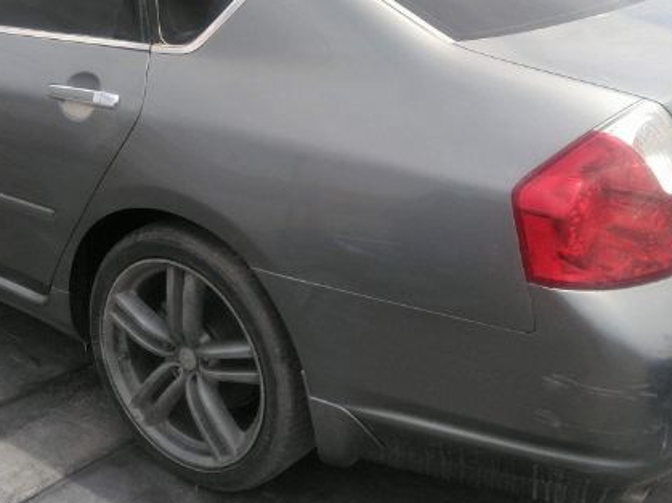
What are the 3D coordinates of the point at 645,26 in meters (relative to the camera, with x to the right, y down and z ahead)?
(0.80, -0.59, 2.77)

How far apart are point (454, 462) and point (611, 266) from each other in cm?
57

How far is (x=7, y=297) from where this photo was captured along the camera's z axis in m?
3.12

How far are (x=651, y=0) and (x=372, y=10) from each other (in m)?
1.10

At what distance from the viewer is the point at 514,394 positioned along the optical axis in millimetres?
2193

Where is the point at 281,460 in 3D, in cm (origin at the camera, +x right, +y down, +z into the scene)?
(-14, 52, 260)

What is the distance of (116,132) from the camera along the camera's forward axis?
103 inches

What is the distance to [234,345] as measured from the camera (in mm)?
2614

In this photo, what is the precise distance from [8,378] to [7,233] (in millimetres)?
570

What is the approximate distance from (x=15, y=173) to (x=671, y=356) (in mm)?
1787

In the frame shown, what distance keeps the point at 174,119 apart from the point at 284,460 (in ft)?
2.94

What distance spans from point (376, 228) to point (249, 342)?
1.71ft

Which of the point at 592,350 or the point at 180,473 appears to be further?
the point at 180,473

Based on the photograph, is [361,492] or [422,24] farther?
[361,492]

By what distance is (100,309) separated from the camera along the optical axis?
2841 mm

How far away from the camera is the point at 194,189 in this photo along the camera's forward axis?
2.45 metres

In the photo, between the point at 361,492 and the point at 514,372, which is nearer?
the point at 514,372

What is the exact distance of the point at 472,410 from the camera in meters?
2.26

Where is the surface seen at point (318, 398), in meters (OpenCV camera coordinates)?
(-0.04, 0.34, 2.45)

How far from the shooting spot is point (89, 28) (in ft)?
9.08

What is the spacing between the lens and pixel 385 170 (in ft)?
7.26
